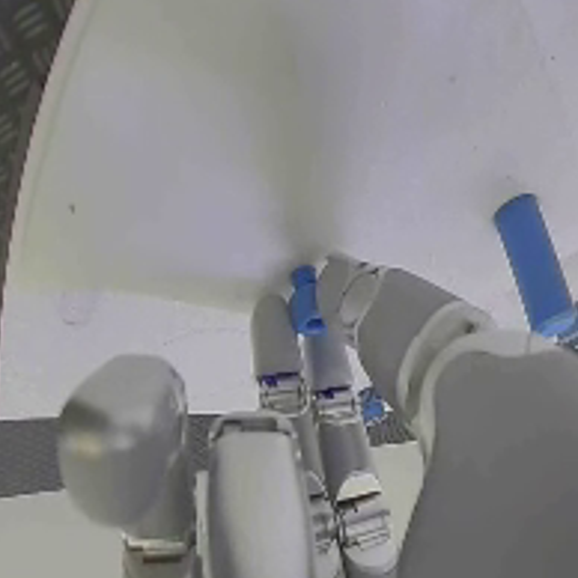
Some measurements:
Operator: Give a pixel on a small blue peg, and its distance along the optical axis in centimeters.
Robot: (305, 299), 13 cm
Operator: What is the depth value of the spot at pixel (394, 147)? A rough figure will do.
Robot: around 11 cm
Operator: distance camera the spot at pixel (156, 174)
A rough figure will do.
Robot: around 10 cm
